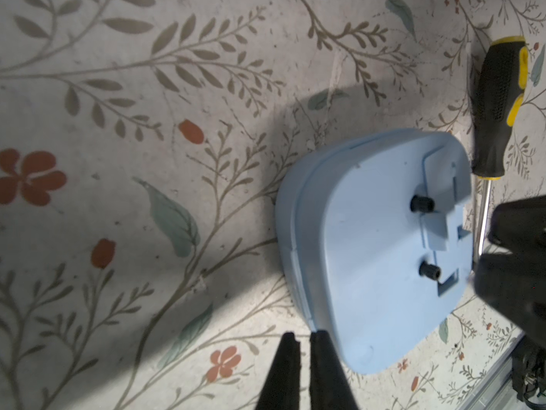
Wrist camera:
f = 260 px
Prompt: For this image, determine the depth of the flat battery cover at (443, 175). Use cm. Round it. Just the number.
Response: 10

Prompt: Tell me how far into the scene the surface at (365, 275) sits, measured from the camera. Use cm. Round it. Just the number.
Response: 9

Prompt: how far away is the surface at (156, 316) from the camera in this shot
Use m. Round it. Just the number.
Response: 0.10

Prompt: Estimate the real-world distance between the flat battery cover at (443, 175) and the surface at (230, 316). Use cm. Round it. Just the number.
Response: 10

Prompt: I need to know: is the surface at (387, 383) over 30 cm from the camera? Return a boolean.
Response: false

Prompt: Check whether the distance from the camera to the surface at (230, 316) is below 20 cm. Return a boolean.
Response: true

